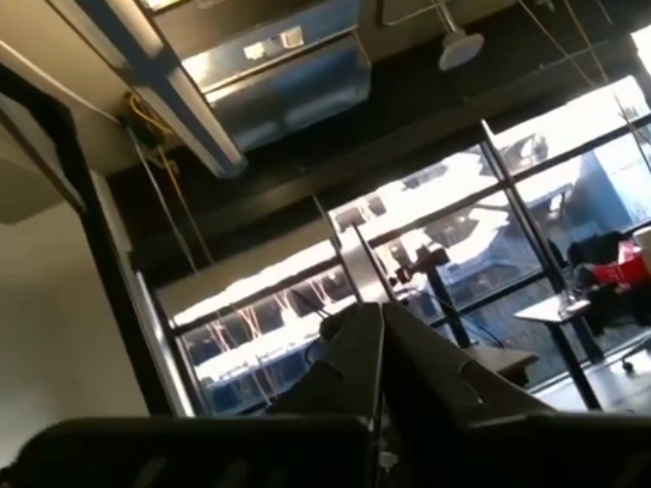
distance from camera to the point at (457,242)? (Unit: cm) Approximately 385 cm
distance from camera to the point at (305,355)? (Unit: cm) Approximately 372 cm
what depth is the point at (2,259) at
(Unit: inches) Approximately 128 in
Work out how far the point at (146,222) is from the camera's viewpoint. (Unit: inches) Approximately 151 in
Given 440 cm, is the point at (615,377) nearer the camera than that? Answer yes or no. Yes
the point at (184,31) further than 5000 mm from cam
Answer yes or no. No
